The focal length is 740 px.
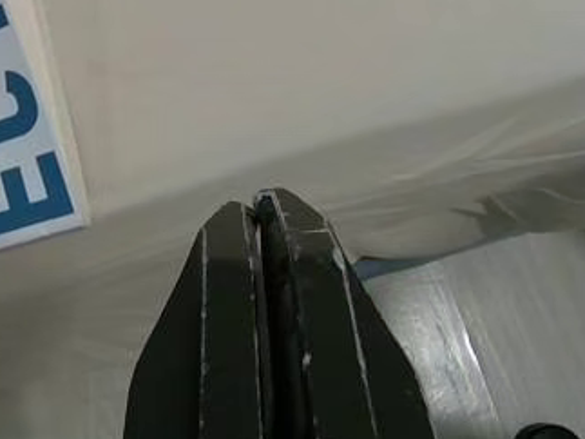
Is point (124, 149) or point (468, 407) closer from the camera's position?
point (124, 149)

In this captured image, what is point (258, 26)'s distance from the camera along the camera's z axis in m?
0.323

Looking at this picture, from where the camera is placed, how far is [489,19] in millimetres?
336

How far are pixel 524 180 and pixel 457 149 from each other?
0.075 metres

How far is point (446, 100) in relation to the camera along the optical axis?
1.081ft

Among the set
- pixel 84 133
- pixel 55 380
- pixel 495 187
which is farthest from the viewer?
pixel 55 380

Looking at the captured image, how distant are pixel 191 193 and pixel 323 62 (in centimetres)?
8.1

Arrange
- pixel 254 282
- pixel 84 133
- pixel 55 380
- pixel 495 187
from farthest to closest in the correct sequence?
pixel 55 380 > pixel 495 187 > pixel 84 133 > pixel 254 282

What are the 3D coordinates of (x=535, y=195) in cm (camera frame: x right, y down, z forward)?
(13.4, -1.5, 42.7)

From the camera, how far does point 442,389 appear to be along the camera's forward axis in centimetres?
73.3

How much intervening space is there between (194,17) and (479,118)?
13.4 cm

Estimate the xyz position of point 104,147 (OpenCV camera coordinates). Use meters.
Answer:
(-0.079, -0.030, 0.304)

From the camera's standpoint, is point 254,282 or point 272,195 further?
point 272,195

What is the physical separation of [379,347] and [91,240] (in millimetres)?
249

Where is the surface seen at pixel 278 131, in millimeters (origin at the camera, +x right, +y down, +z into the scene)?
(-6, -38, 316)

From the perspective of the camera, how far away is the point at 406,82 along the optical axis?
32.7cm

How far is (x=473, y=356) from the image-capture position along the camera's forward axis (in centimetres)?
74.0

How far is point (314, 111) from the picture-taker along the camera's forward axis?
1.048 ft

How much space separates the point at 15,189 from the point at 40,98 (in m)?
0.037

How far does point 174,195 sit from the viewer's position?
309 mm

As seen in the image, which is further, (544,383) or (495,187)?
(544,383)

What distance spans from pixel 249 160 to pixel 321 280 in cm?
23.3

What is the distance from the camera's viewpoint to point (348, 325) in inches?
3.15
